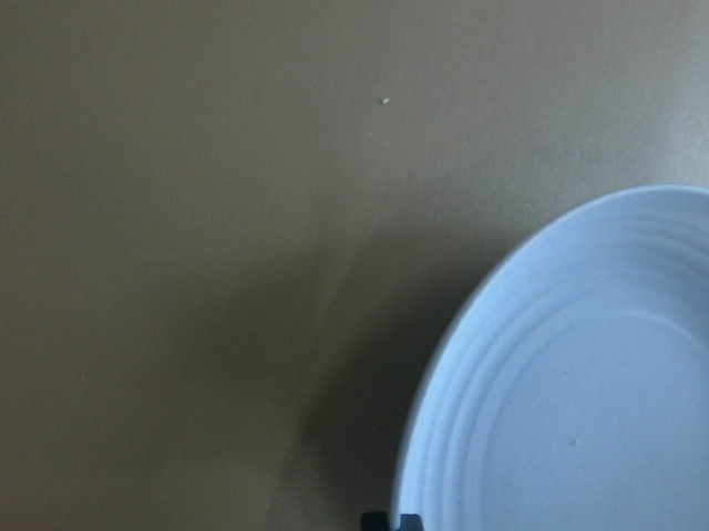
Question: What distance separates the surface at x=161, y=235 from the camera, in centimetres?
Answer: 16.1

Question: What distance separates the surface at x=195, y=131 from the camera, in centimetres?
Answer: 16.5

Question: What distance separates the surface at x=136, y=170 from the camera, in centimetres?
Answer: 15.9

Question: What distance separates the surface at x=283, y=341 from the camera, in centimetres?
Answer: 17.3

Question: What distance separates the surface at x=288, y=41 from the camera, in centimetres?
Answer: 17.5

Question: What distance separates the surface at x=192, y=267 from the camera, in centimetres?
Answer: 16.4

Question: How far is the surface at x=10, y=51 from me, looking through this camera, in centimetres?
Answer: 14.8

